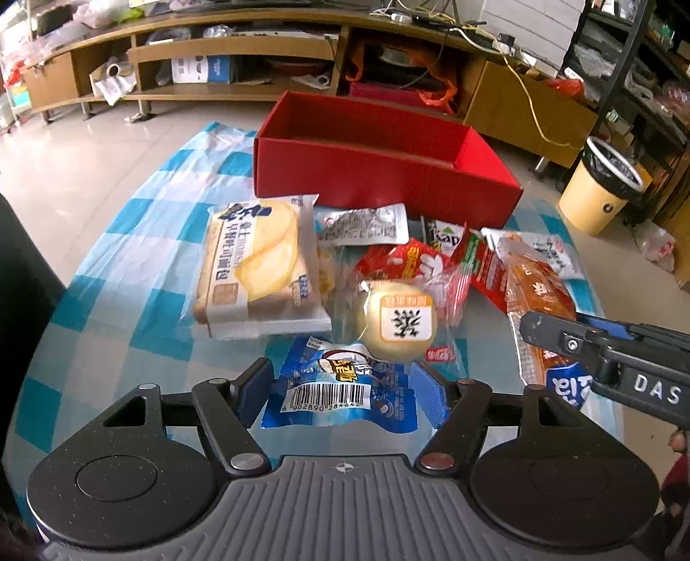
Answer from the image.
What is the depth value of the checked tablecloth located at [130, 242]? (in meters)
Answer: Approx. 0.263 m.
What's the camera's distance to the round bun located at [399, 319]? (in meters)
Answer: Approx. 0.211 m.
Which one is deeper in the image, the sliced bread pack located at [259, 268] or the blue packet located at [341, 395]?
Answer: The sliced bread pack.
